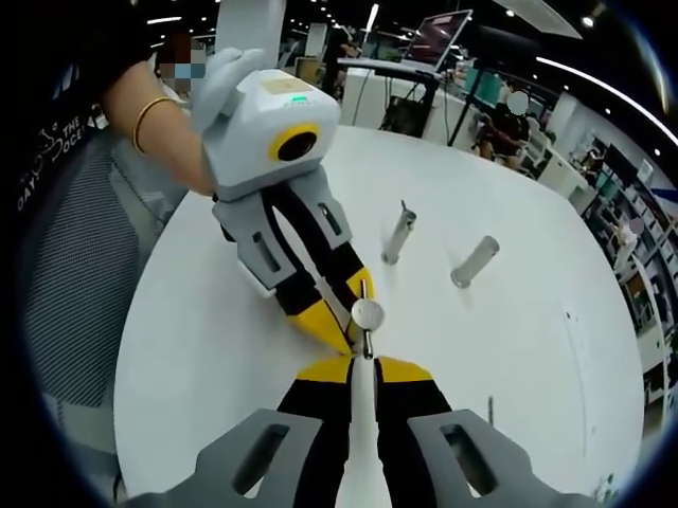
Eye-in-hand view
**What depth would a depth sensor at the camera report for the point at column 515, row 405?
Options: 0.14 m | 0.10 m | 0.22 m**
0.14 m

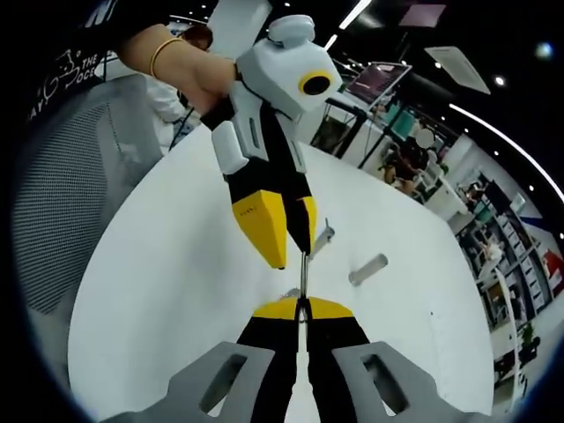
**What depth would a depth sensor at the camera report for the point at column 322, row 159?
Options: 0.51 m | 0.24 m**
0.51 m

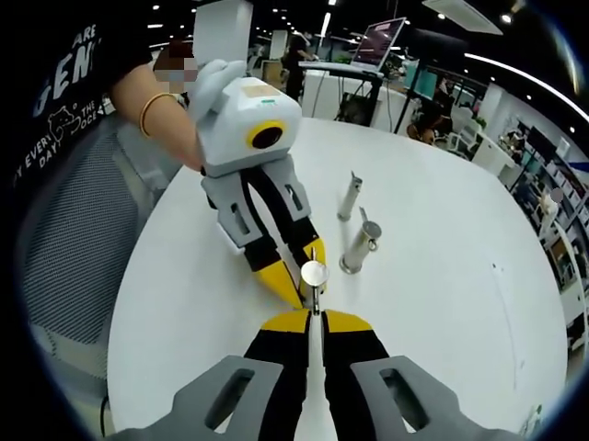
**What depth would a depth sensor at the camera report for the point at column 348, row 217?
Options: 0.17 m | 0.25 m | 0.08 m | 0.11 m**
0.25 m

